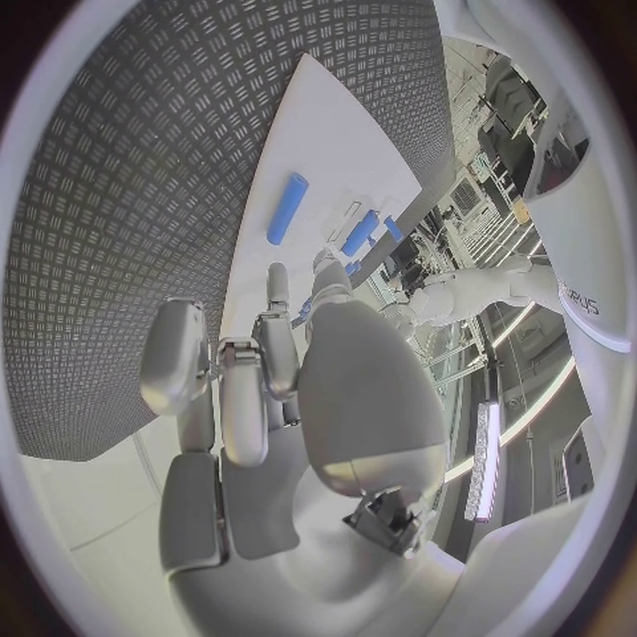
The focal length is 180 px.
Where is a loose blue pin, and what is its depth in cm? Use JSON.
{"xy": [287, 209], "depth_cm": 14.2}
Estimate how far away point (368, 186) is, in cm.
19.6
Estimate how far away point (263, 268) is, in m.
0.203
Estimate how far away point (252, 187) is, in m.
0.117
